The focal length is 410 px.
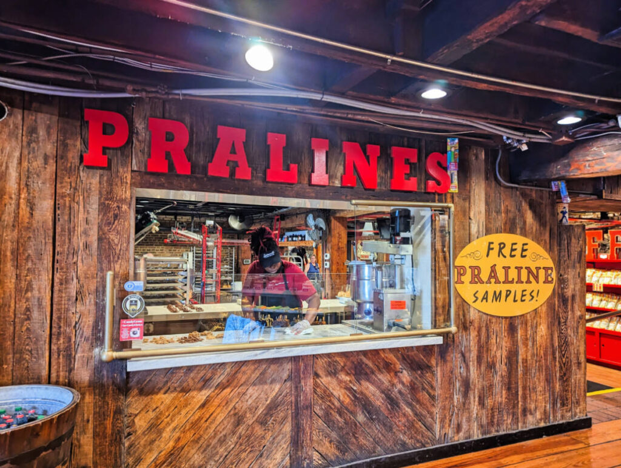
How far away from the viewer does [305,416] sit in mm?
3025

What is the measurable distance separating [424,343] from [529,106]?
6.48 ft

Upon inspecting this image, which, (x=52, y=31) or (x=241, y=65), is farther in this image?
(x=241, y=65)

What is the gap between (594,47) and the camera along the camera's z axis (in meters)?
2.32

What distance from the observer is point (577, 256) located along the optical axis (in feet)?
13.4

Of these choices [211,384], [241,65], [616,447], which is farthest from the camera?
[616,447]

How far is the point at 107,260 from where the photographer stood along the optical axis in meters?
2.57

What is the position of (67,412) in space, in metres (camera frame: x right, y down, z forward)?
(-1.16, 0.85, 1.97)

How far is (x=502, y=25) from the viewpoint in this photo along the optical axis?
1.72 metres

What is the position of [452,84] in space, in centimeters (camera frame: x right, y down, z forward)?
(86, -90, 250)

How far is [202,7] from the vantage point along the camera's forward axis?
1610mm

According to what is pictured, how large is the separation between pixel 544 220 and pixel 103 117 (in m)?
3.82

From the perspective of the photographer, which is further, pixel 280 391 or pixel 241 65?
pixel 280 391

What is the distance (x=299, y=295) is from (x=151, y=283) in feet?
3.98

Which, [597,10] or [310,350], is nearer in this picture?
[597,10]

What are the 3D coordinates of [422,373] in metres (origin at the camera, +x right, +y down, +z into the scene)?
(0.92, 1.15, 3.41)

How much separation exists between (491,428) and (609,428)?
1.39 metres

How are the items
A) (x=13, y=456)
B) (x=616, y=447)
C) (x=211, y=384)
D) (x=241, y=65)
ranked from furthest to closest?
(x=616, y=447)
(x=211, y=384)
(x=241, y=65)
(x=13, y=456)

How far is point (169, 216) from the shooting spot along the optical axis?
1200cm

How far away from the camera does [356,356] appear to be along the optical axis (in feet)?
10.5

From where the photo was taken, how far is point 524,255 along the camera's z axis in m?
3.81

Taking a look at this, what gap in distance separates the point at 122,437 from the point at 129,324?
0.71 meters

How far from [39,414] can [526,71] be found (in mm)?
3298
